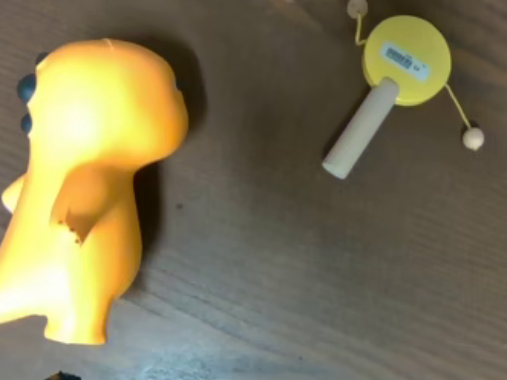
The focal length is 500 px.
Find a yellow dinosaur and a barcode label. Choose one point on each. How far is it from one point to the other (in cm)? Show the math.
Yellow dinosaur: pixel (104, 103), depth ≈ 21.2 cm
Barcode label: pixel (394, 52), depth ≈ 27.4 cm
Gap in the image plane ≈ 14.0 cm
Depth gap = 27.4 − 21.2 = 6.2 cm
Distance = √(gap in the image plane² + depth gap²) = √(14.0² + 6.2²) = 15.3 cm
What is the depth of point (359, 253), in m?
0.281
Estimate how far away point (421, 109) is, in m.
0.286
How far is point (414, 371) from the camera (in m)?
0.284
